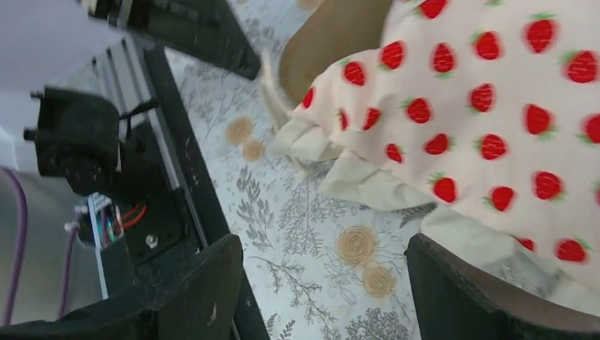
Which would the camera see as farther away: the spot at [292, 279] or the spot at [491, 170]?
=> The spot at [292, 279]
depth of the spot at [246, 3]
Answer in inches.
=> 24.0 inches
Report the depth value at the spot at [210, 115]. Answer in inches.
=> 20.8 inches
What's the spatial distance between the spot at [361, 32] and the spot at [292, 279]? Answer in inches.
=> 9.4 inches
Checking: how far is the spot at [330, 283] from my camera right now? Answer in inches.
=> 14.4 inches
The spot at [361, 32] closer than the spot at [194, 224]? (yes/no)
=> Yes
